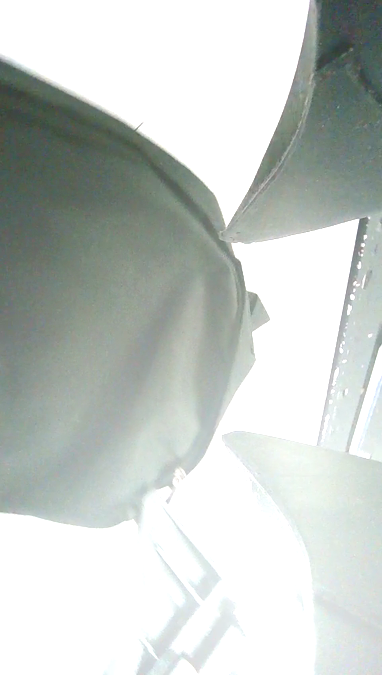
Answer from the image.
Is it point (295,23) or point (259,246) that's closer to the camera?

point (295,23)

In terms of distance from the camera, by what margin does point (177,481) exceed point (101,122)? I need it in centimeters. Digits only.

8.7

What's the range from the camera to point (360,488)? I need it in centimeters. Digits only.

9.4

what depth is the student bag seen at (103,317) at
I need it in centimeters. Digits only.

21.9

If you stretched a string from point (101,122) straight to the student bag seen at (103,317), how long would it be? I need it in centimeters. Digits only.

11.1

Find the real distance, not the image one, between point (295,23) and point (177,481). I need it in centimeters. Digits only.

32.2

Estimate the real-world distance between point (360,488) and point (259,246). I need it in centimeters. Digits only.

22.3

